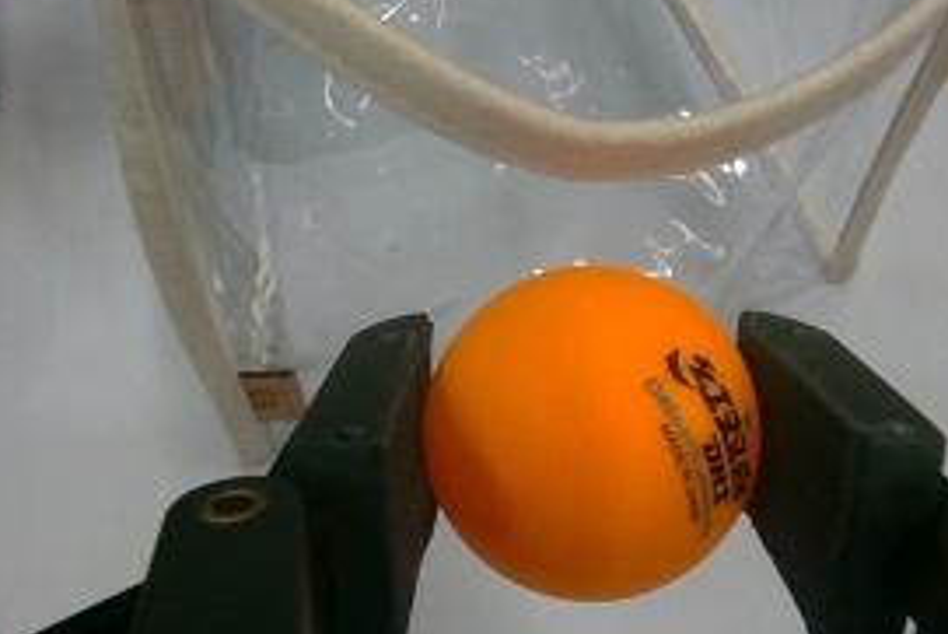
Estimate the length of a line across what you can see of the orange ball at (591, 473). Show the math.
True size ≈ 4.0 cm
Edge pixels: (591, 267), (591, 597)
Apparent size = 597 - 267 = 330 px
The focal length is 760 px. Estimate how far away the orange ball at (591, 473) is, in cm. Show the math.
Distance from the camera = focal length × true size / apparent size = 760 × 4.0 / 330 = 9.2 cm
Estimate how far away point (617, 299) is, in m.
0.09
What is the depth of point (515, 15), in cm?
36.2
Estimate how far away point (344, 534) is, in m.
0.08
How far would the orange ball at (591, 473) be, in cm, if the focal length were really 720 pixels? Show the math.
Distance from the camera = focal length × true size / apparent size = 720 × 4.0 / 330 = 8.7 cm
